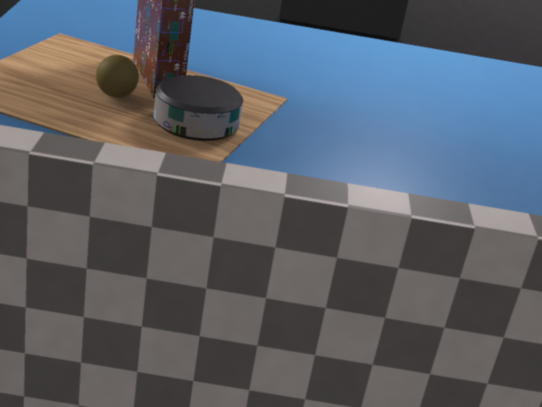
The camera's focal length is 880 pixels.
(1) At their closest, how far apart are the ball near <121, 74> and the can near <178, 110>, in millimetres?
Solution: 30 millimeters.
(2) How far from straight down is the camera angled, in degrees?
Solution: 61 deg.
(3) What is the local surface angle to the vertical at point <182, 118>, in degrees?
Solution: 0 deg.
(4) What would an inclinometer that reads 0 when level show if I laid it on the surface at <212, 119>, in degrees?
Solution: 90 deg.
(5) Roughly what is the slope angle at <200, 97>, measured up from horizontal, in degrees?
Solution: 0 deg.
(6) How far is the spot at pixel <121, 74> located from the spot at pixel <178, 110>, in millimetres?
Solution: 87 millimeters.
